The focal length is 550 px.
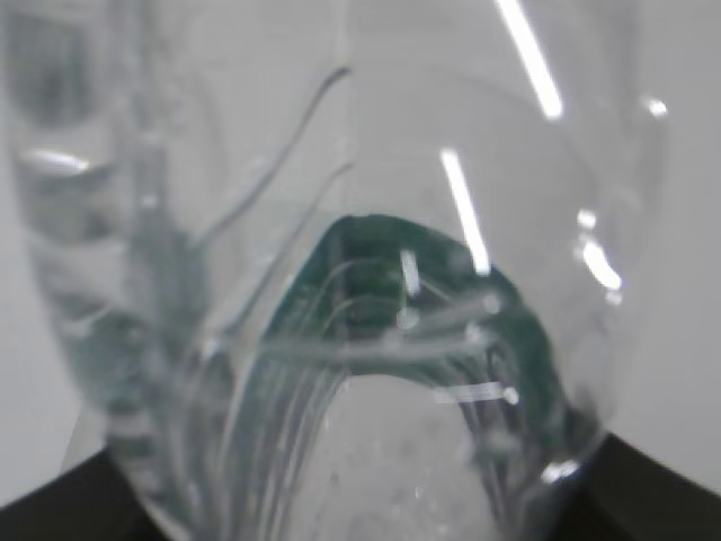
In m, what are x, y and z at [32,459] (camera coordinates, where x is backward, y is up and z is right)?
(-0.386, -0.145, -0.230)

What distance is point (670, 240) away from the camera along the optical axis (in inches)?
13.23

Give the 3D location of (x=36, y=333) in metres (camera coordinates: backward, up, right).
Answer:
(-0.382, -0.057, -0.224)

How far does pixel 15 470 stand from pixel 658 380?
0.422 m

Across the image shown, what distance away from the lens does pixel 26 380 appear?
384mm

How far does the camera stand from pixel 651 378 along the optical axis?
1.046 ft

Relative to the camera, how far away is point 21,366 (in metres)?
0.380

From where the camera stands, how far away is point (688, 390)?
315mm

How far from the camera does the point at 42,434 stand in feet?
1.277

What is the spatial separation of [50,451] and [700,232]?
45.0cm

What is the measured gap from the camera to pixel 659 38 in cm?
36.4

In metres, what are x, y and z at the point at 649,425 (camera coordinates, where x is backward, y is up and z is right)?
(-0.311, -0.098, 0.160)

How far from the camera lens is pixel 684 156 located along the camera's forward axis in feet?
1.141

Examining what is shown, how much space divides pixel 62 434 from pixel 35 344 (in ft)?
0.219

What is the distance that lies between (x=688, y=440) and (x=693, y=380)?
33mm

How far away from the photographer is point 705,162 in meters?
0.344
